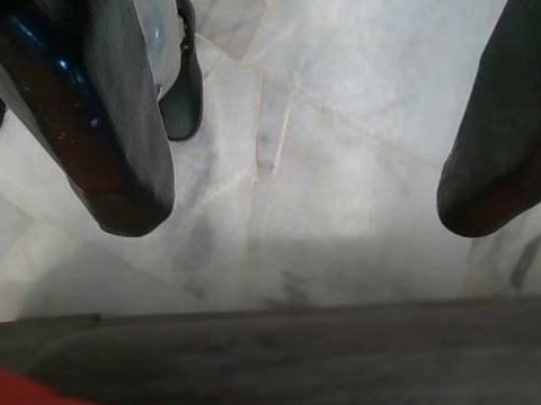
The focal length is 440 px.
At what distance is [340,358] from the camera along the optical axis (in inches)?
12.05

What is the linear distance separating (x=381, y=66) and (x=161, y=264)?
42.2 cm

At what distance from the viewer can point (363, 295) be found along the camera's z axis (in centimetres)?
66.4

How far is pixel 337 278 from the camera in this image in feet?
2.157

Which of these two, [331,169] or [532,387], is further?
[331,169]

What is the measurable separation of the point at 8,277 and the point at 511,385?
0.628 meters

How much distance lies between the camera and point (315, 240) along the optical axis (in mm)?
649

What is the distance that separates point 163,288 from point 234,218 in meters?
0.144

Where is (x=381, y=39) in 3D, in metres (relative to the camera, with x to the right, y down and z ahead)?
(0.156, -0.230, 0.636)

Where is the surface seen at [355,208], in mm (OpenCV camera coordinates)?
(124, 9, 651)

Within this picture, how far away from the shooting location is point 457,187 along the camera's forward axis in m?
0.096

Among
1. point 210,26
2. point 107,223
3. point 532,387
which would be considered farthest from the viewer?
point 210,26

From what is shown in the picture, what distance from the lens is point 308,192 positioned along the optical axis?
0.642 metres

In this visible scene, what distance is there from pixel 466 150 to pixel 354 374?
233 millimetres

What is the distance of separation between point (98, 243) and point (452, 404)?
50.9cm

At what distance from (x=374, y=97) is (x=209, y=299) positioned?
14.85 inches

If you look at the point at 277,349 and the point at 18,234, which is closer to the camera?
the point at 277,349

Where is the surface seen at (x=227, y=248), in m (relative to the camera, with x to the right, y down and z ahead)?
(-0.063, 0.066, 0.638)

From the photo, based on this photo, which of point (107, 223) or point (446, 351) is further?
point (446, 351)

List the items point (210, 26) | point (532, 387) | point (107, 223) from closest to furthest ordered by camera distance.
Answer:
point (107, 223) < point (532, 387) < point (210, 26)

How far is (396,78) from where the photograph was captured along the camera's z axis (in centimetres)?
64.2

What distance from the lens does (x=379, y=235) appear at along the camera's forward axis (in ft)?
2.160

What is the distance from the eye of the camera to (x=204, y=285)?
640mm
